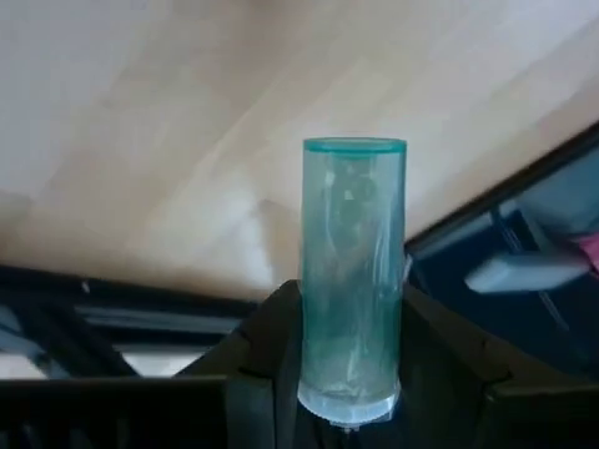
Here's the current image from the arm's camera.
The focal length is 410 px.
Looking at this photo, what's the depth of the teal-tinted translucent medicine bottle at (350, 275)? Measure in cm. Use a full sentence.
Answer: The camera is separated from the teal-tinted translucent medicine bottle at (350, 275) by 8 centimeters.
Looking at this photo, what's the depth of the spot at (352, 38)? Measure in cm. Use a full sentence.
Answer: The camera is separated from the spot at (352, 38) by 15 centimeters.
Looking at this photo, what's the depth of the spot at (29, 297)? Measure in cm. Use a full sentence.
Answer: The camera is separated from the spot at (29, 297) by 21 centimeters.
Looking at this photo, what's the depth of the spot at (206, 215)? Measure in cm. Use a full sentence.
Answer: The camera is separated from the spot at (206, 215) by 22 centimeters.
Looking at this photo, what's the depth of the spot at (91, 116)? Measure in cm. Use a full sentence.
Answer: The camera is separated from the spot at (91, 116) by 15 centimeters.
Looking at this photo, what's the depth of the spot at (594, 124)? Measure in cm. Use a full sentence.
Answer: The camera is separated from the spot at (594, 124) by 24 centimeters.
